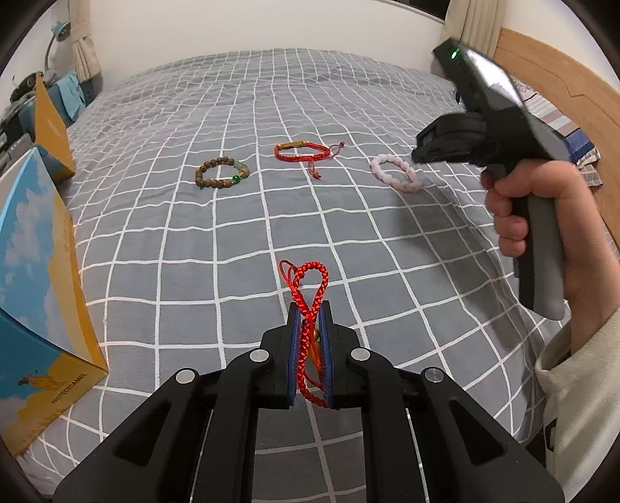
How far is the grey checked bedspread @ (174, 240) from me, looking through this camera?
around 189 mm

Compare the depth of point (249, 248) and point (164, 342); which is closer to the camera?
point (164, 342)

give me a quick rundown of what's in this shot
The black gripper jaws are holding a red braided cord over a bed with a grey checked cover, with some bracelets laid out further back. A hand on the right holds a dark grey and black handheld device. A blue and yellow box sits at the left edge.

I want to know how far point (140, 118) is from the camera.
around 428 mm

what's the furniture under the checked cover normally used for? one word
Sleeping

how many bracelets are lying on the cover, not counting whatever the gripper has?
three

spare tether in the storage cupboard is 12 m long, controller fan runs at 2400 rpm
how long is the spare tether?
12 m

